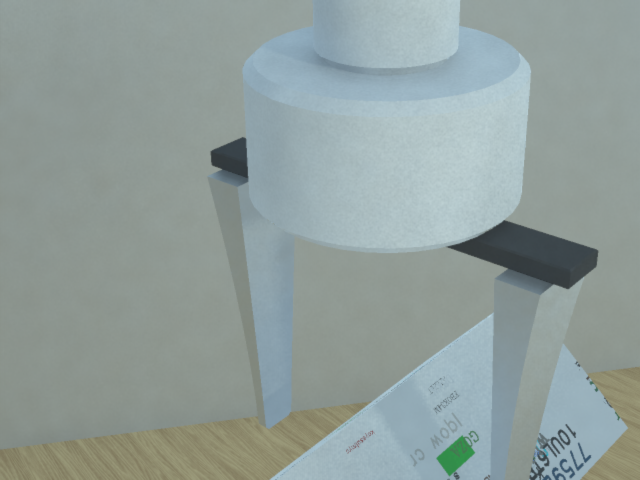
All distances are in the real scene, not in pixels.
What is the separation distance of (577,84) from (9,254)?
1726 mm

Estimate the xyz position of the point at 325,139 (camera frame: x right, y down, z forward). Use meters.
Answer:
(0.001, -0.026, 0.272)

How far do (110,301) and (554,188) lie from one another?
1389 millimetres

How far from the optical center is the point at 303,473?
0.330 metres

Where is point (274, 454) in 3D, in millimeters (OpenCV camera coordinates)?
(-119, 562, 2750)

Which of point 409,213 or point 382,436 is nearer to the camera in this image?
point 409,213

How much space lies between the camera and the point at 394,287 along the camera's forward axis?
308.6cm

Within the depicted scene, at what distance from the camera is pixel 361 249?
0.285 metres

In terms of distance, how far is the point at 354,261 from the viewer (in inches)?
118.83

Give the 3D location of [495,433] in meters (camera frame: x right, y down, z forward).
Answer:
(0.052, 0.058, 0.312)

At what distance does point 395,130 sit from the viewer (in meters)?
0.267

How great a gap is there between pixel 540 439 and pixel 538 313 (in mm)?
120

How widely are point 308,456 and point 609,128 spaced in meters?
3.084

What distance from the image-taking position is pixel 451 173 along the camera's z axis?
276 mm

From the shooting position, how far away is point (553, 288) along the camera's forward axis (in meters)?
0.283

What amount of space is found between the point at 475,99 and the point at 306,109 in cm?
4.4

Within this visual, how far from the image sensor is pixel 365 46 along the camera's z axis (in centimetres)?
27.9

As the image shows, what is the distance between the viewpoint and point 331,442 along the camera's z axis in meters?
0.341

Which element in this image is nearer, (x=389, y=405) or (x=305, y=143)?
(x=305, y=143)

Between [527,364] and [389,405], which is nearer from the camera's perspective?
[527,364]

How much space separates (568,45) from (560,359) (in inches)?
112.91
